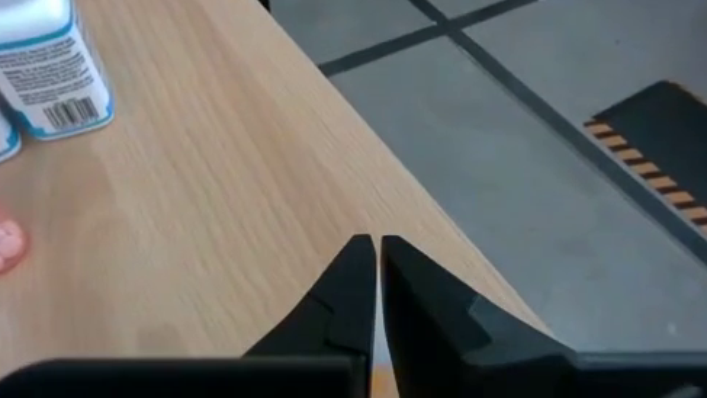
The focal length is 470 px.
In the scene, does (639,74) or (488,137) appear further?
(639,74)

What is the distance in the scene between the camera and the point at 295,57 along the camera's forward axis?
249 millimetres

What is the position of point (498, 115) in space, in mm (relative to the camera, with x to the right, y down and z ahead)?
(481, -278, 1569)

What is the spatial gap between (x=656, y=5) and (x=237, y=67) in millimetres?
2347

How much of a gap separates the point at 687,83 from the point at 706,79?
3.52 inches

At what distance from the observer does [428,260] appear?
91mm

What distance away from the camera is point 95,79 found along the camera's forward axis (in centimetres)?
19.7

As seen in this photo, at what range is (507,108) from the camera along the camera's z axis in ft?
5.213

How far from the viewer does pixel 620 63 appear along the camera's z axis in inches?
69.19

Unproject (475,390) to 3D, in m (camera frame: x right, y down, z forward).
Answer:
(0.014, 0.022, 0.056)

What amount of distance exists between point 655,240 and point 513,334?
4.965 feet

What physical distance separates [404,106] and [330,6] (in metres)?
0.610

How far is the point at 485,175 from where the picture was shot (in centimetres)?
142.4

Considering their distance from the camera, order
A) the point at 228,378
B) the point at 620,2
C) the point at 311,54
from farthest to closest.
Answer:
1. the point at 620,2
2. the point at 311,54
3. the point at 228,378

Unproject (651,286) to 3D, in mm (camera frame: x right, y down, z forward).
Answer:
(777, 229, 1255)

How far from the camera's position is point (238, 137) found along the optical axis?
0.711ft

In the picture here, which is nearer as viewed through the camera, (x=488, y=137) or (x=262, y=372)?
(x=262, y=372)

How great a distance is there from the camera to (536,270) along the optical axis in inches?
49.63

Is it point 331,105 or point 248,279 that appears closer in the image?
point 248,279

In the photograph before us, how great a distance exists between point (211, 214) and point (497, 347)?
6.04 inches

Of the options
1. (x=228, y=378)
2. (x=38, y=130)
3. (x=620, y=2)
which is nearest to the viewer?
(x=228, y=378)

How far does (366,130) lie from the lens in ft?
0.734

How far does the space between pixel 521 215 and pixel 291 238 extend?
1267 mm
